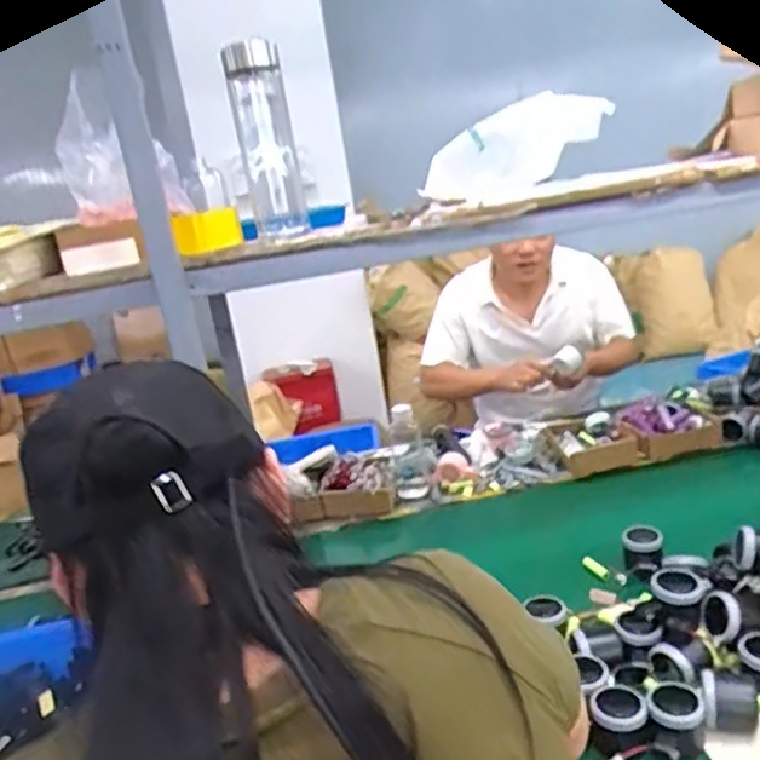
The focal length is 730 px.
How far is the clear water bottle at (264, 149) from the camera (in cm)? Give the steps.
Edges: (245, 39), (285, 236)
True span ≈ 23.1 cm
Span in the image = √((285 - 245)² + (236 - 39)²) = 201 px
Distance from the camera = focal length × true span / span in the image = 730 × 23.1 / 201 = 83.9 cm
